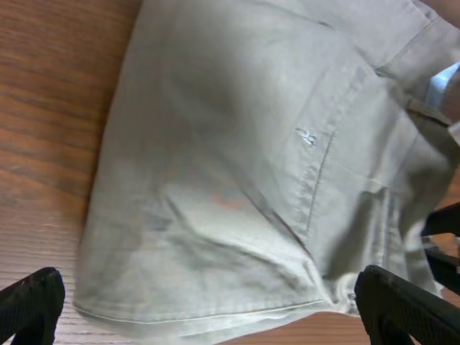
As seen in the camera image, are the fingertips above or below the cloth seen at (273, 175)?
The fingertips appear below the cloth seen at (273, 175) in the camera image.
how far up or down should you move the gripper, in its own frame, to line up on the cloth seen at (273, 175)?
You'd move 3.5 centimeters down.
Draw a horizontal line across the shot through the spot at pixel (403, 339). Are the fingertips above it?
Yep.
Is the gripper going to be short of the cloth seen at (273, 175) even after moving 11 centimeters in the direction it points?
yep
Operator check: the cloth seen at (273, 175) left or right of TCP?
Right, no doubt.
